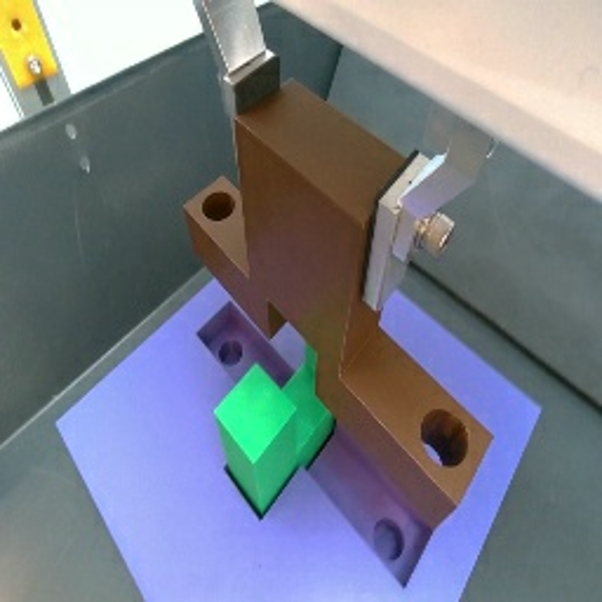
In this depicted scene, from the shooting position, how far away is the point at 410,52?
7.3 cm

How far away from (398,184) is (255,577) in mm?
170

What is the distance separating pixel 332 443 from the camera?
0.832 feet

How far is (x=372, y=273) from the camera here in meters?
0.123

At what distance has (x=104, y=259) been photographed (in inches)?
12.13

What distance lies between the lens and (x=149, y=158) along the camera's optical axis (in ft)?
1.027

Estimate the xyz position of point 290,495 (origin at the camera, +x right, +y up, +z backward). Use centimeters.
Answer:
(-0.2, -8.6, -21.6)

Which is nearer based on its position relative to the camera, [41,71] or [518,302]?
[41,71]

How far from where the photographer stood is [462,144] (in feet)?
0.293

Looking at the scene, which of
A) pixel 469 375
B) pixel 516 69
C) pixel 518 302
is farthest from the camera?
pixel 518 302

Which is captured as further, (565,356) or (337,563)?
(565,356)

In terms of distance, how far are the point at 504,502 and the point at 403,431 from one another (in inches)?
6.94

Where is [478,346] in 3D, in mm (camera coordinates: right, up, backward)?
(169, -32, -335)

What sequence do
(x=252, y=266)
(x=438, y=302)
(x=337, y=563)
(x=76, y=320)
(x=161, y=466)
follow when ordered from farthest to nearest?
(x=438, y=302) > (x=76, y=320) > (x=161, y=466) > (x=337, y=563) > (x=252, y=266)

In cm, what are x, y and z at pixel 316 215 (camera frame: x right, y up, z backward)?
(0.7, 2.1, -12.1)

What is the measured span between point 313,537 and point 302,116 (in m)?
0.167

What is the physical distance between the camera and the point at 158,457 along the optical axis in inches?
8.93

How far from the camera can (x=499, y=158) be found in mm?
331

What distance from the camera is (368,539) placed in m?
0.224

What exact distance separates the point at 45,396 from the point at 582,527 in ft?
1.368

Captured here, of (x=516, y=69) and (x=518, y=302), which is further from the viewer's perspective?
(x=518, y=302)

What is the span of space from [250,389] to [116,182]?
0.644ft

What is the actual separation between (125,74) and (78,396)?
0.201m
